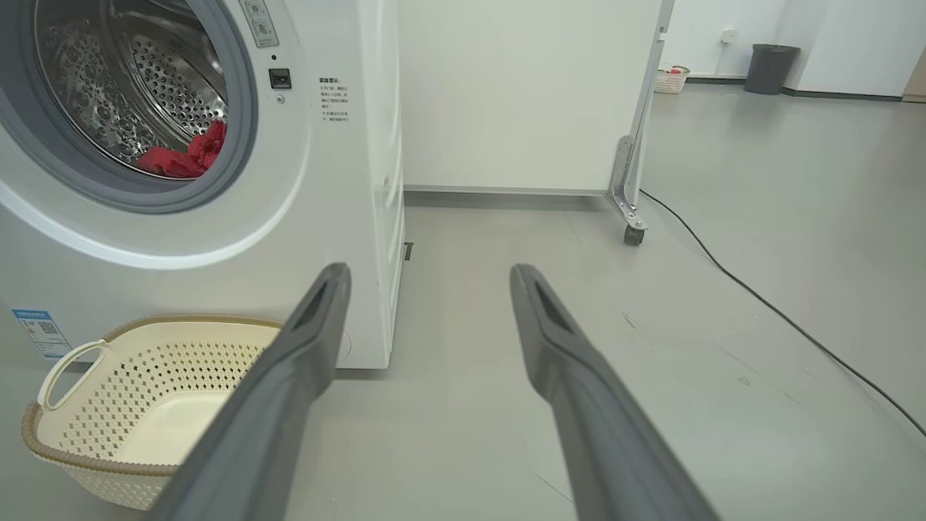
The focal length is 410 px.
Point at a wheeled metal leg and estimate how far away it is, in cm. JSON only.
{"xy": [627, 145], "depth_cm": 106.2}
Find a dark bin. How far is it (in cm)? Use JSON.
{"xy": [771, 56], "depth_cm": 264.3}
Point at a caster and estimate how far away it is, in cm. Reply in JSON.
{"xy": [635, 233], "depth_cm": 101.4}
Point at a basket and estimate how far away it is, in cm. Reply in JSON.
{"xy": [118, 432], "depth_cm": 56.2}
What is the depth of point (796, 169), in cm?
148.3
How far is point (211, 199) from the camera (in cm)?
51.6
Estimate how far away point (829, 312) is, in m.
0.791
